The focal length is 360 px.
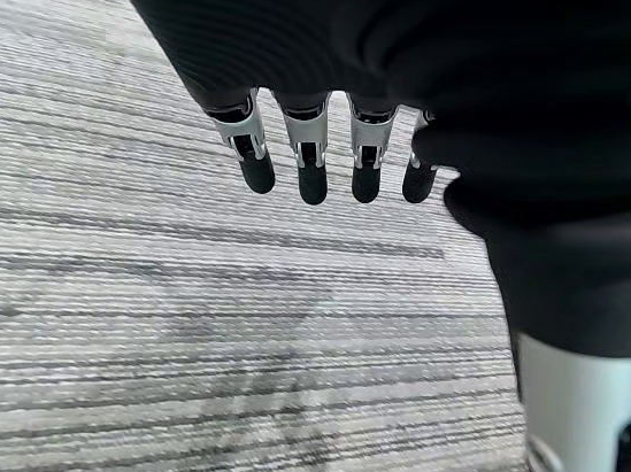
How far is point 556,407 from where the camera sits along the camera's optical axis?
5.7cm

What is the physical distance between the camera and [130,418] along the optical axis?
139 millimetres

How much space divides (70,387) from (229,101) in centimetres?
12.4

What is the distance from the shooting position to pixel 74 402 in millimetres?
137

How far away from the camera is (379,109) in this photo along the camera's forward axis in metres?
0.133

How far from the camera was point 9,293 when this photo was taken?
154mm

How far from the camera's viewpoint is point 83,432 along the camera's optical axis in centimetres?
13.2

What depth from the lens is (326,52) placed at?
73mm

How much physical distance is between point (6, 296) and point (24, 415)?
0.166ft

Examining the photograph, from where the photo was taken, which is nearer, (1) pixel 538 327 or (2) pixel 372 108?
(1) pixel 538 327

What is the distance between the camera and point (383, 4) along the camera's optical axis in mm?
55

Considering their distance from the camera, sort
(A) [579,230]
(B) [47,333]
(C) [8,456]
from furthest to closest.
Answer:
(B) [47,333]
(C) [8,456]
(A) [579,230]

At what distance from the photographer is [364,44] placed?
0.063 meters

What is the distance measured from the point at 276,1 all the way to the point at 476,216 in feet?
0.161

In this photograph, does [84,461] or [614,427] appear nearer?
[614,427]

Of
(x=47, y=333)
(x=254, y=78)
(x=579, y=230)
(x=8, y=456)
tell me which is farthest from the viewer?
(x=47, y=333)

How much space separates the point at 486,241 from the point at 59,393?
0.160 metres

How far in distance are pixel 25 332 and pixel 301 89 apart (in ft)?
0.483

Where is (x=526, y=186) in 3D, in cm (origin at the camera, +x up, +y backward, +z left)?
(0.7, -5.1, -3.1)

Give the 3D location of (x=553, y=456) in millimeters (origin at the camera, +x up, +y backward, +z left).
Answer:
(-40, -59, -43)

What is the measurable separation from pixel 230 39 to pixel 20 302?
0.147 meters

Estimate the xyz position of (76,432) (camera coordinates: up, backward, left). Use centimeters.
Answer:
(-7.3, -13.2, 8.8)
